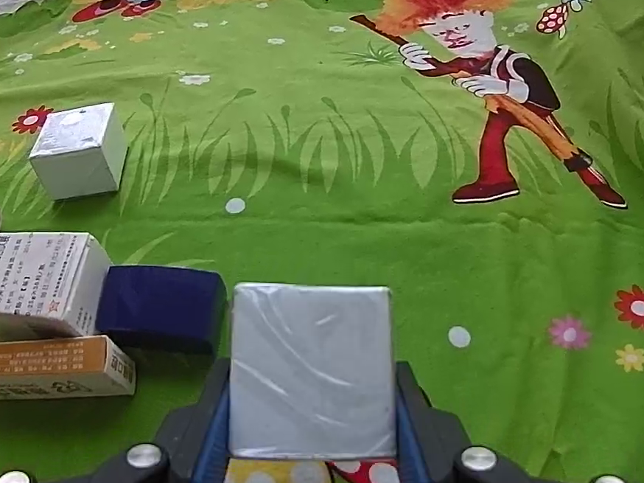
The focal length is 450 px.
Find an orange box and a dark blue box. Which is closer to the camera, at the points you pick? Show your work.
Orange box: at (43, 366), depth ≈ 14.4 cm
Dark blue box: at (161, 306), depth ≈ 16.7 cm
Compare the depths: 14.4 < 16.7
Answer: orange box
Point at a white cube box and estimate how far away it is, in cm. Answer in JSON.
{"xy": [79, 151], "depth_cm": 20.6}
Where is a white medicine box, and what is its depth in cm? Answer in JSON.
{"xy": [32, 284], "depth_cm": 15.3}
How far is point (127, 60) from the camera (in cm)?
31.8
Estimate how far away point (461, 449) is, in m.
0.082
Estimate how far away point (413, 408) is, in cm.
9.6
